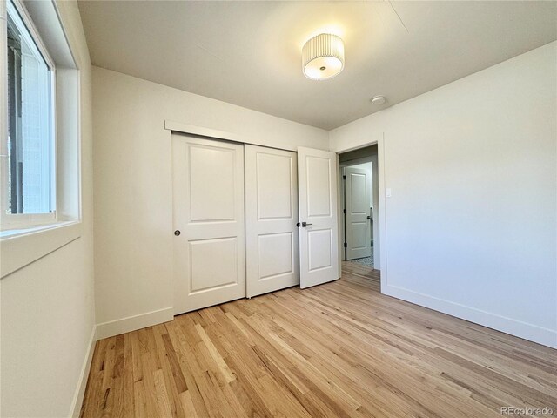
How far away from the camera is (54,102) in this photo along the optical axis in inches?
50.7

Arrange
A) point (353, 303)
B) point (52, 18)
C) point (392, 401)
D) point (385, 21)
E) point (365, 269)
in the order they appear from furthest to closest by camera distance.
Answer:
point (365, 269), point (353, 303), point (385, 21), point (392, 401), point (52, 18)

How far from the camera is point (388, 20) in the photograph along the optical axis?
148 cm

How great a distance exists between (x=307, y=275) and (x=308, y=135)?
206 centimetres

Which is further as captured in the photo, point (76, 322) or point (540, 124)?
point (540, 124)

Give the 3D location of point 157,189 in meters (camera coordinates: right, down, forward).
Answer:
(-1.17, -0.19, 2.13)

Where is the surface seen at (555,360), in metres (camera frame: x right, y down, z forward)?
(1.95, 1.07, 1.55)

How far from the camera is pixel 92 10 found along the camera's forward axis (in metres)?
1.39

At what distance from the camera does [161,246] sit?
2141 millimetres

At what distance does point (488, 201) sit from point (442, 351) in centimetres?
137

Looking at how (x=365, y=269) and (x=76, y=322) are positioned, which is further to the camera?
(x=365, y=269)

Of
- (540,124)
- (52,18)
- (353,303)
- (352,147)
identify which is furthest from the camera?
(352,147)

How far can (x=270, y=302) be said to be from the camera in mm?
2586

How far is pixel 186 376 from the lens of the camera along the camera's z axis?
1435 millimetres

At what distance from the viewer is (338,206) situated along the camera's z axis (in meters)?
3.55

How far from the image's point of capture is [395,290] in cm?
270

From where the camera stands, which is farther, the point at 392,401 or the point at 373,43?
the point at 373,43

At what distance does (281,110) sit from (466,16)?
180 cm

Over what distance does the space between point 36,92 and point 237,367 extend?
1.97 meters

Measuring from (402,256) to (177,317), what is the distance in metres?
2.61

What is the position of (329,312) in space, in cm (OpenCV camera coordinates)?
(54, 109, 232)

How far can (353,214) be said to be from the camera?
4.96 meters

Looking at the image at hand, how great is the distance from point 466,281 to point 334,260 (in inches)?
62.3
